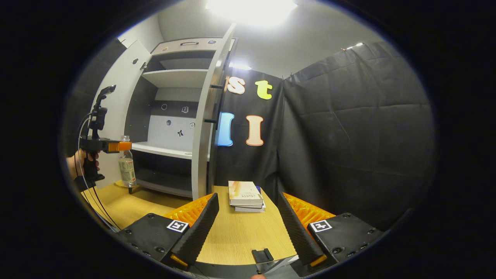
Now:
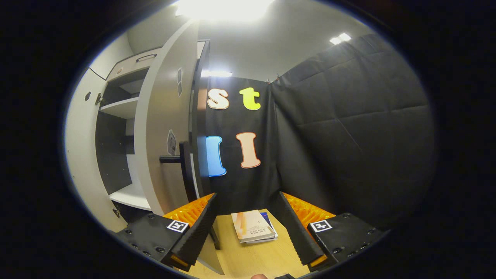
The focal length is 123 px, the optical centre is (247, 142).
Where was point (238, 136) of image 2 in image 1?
[248, 117]
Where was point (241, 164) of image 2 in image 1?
[246, 141]
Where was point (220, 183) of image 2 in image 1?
[225, 152]
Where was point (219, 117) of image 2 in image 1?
[234, 99]
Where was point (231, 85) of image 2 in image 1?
[249, 76]
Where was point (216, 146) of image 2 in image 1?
[229, 121]
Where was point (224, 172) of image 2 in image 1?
[230, 143]
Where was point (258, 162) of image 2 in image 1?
[261, 142]
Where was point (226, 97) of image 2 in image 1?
[243, 84]
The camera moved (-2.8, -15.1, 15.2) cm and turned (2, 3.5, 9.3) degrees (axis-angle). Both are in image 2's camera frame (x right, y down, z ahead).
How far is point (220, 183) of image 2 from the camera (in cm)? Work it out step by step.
Same point in image 1: (225, 152)
Lens distortion: too large to triangulate
Depth by eye ≈ 81.5 cm
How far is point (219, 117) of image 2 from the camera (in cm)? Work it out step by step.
Same point in image 1: (234, 99)
Lens distortion: too large to triangulate
Depth by eye ≈ 90.1 cm
